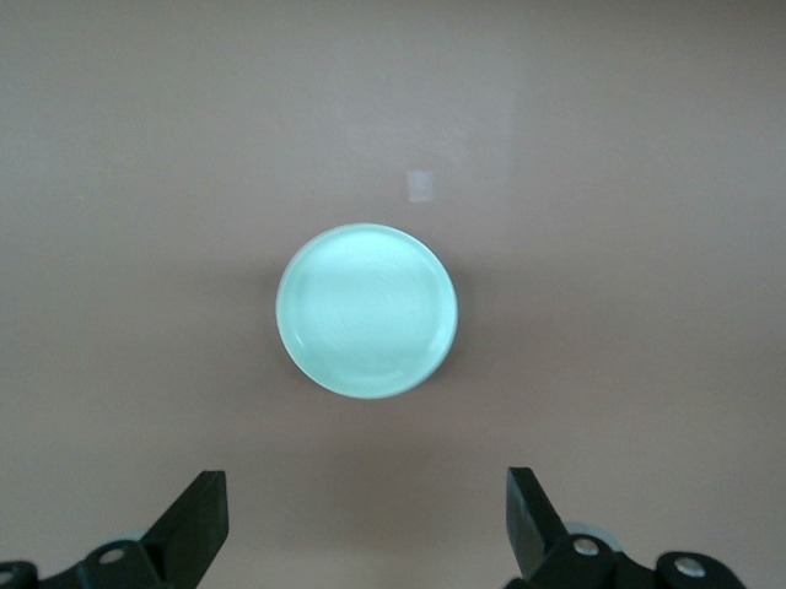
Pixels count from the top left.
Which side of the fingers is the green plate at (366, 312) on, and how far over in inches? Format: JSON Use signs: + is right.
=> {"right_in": -0.9}
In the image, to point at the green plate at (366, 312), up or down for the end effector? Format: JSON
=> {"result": "up"}
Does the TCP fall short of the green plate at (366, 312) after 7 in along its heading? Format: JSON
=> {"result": true}
